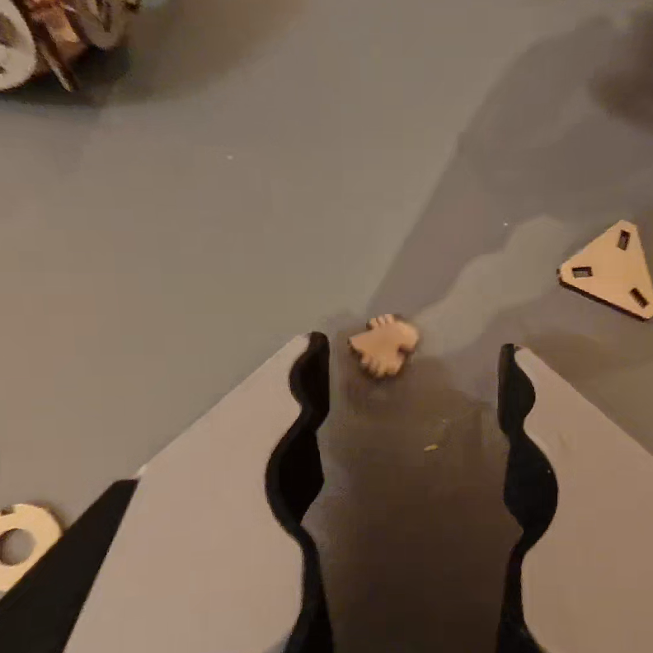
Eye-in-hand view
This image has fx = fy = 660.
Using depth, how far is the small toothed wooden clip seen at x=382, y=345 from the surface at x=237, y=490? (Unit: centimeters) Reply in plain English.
7.9 centimeters or so.
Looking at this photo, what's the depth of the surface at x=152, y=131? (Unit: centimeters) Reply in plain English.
Roughly 18.4 centimeters from the viewpoint.
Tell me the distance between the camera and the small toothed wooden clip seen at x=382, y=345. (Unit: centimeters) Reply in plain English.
The camera is 16.5 centimeters from the small toothed wooden clip seen at x=382, y=345.
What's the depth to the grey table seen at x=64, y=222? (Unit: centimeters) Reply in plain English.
Roughly 17.3 centimeters.
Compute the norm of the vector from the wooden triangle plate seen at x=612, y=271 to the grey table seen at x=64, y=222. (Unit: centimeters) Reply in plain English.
It comes to 13.9 centimeters.
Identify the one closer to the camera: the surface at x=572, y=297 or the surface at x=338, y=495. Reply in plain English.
Looks like the surface at x=338, y=495.
